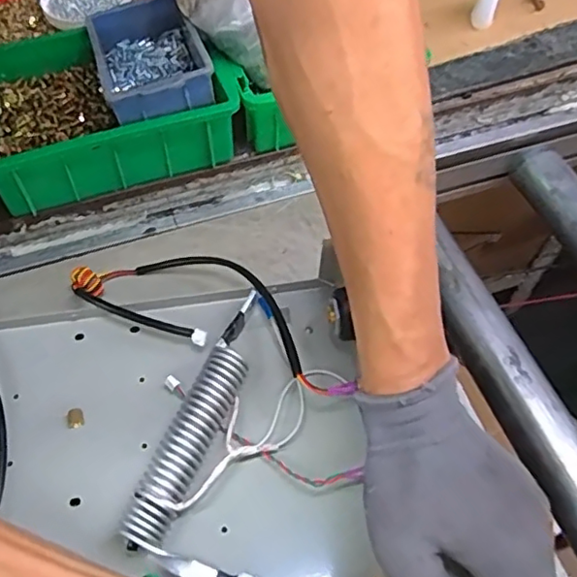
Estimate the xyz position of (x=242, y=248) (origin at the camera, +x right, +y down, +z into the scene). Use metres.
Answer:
(-0.045, -0.037, 0.547)

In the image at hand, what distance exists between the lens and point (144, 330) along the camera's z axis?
47.4 cm

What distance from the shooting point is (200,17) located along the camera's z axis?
0.53 m

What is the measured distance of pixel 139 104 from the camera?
1.673 feet

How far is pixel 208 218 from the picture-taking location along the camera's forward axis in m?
0.56

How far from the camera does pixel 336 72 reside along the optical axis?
0.876 feet

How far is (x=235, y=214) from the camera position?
566 millimetres

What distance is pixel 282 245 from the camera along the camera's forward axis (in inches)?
21.46

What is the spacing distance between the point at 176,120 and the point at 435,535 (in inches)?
15.39

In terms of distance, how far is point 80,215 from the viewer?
21.91 inches

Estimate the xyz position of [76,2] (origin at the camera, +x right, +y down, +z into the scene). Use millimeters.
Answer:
(-240, -320, 637)

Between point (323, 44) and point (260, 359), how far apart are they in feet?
0.86

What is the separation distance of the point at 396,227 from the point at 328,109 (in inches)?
2.54

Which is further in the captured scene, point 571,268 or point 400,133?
point 571,268

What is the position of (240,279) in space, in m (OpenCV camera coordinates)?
(-0.046, -0.008, 0.520)

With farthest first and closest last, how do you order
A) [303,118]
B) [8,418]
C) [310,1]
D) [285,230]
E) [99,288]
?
[285,230] → [99,288] → [8,418] → [303,118] → [310,1]

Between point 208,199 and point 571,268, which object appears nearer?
point 208,199

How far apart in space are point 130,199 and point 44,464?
0.27 meters

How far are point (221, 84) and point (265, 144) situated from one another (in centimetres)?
7.6

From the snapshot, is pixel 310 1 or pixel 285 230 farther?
pixel 285 230

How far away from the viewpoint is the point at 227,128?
0.54 metres

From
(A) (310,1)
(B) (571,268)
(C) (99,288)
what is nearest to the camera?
(A) (310,1)

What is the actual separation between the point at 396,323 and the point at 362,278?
28mm
